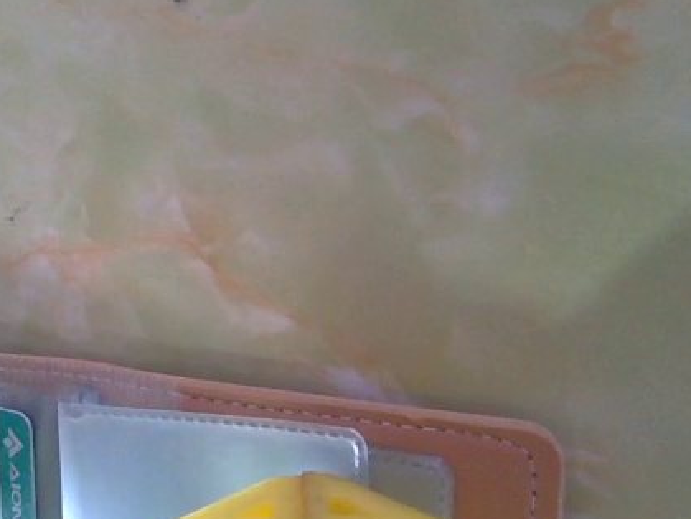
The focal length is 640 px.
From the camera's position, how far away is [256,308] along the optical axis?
10.5 cm

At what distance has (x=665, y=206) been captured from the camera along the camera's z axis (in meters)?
0.084

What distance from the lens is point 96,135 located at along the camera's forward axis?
11.2 cm

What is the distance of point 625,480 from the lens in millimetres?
89

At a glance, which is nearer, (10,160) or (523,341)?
(523,341)

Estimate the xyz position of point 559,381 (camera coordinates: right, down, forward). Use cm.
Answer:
(2.9, 1.7, 9.0)

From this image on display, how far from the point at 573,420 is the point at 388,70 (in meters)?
0.056

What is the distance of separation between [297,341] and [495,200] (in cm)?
3.7

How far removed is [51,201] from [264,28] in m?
0.052

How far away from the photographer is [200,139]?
0.105 metres

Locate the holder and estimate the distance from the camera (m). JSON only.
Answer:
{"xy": [467, 452], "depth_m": 0.092}

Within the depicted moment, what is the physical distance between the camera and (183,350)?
110 millimetres

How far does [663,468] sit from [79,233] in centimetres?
10.0

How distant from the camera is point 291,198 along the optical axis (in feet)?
0.331

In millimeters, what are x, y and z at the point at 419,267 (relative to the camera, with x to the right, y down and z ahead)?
(11, 1, 95)

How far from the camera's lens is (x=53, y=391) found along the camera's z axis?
0.366ft

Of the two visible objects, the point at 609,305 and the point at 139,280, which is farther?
the point at 139,280

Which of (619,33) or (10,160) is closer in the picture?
(619,33)
